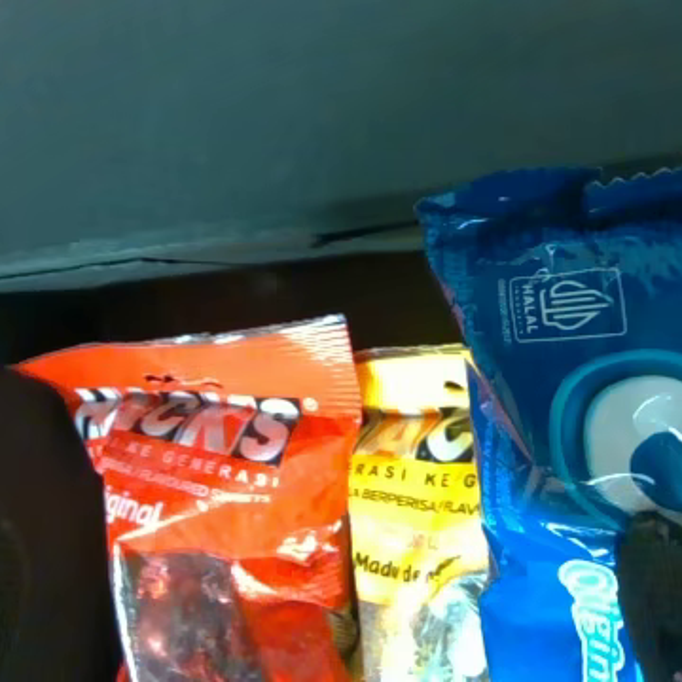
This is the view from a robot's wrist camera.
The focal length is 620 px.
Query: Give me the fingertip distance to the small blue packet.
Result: It's 64 millimetres.
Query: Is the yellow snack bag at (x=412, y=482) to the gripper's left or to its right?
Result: Right, I think.
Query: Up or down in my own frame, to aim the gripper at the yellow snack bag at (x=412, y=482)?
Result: Shift down.
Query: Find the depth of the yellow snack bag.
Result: That's 150 millimetres.
